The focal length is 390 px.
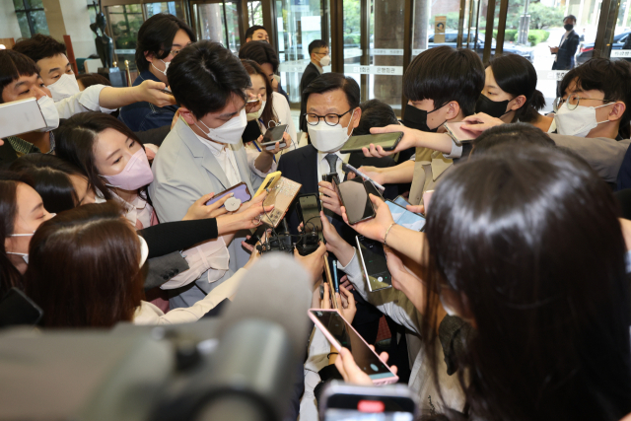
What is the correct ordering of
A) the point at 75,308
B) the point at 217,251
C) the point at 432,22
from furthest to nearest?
the point at 432,22
the point at 217,251
the point at 75,308

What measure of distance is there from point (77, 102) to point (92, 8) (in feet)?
31.6

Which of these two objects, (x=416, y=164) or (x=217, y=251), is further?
(x=416, y=164)

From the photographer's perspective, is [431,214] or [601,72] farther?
[601,72]

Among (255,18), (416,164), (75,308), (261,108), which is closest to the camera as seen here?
(75,308)

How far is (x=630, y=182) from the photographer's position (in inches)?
71.9

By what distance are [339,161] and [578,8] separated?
6.04 m

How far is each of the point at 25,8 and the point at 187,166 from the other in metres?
11.5

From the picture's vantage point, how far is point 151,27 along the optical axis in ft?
8.62

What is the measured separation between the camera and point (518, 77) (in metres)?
2.23

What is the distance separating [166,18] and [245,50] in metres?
1.19

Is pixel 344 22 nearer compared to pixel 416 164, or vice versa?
pixel 416 164

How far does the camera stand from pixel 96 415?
0.22m

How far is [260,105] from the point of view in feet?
9.18

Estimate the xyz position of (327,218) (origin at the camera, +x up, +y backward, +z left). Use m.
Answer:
(-0.04, -1.88, -0.06)

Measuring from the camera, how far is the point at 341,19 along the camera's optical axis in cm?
749

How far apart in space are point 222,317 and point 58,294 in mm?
820

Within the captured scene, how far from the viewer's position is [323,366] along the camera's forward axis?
140 cm

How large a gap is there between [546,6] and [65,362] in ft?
25.2

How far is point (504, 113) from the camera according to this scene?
233 cm

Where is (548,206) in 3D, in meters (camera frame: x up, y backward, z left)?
(0.01, -0.62, -0.37)

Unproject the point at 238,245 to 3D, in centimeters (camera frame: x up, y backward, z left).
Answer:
(-18, -202, 40)

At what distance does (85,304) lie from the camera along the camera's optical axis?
3.08ft
